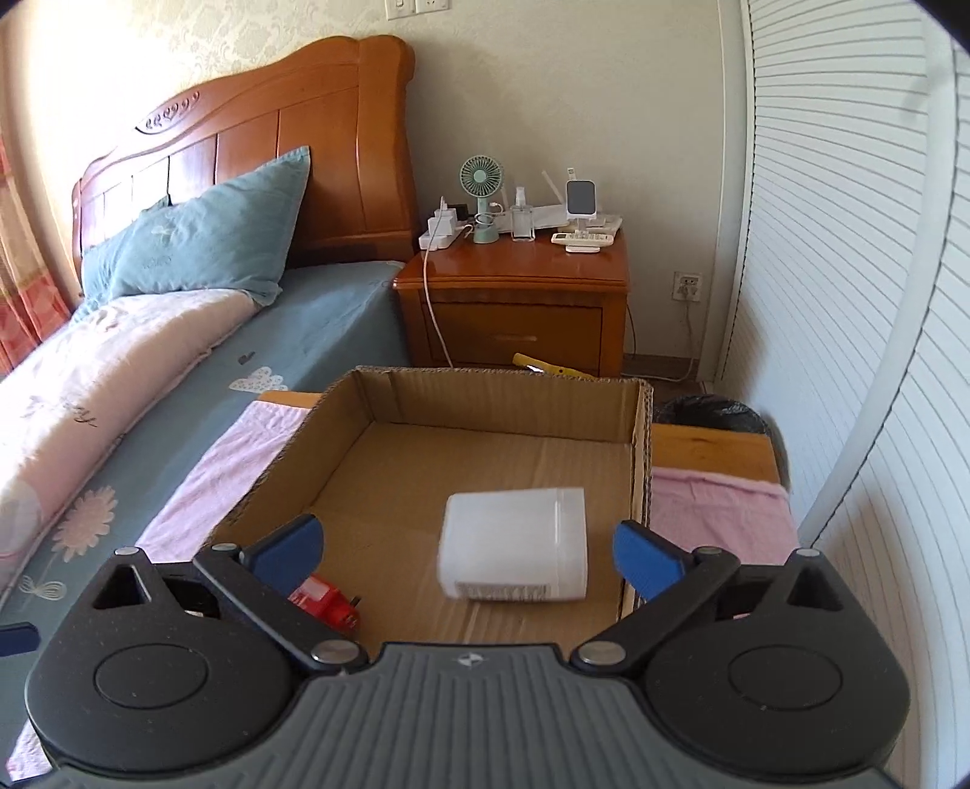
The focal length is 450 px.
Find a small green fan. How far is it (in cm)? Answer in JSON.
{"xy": [479, 173], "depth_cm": 92.6}
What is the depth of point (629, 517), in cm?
30.0
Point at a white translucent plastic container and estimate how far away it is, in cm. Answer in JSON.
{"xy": [516, 546], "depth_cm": 24.0}
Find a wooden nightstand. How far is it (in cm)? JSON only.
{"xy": [507, 297], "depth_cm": 86.4}
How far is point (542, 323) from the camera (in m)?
0.887
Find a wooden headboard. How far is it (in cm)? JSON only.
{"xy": [334, 97], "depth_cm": 88.7}
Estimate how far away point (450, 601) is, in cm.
26.5
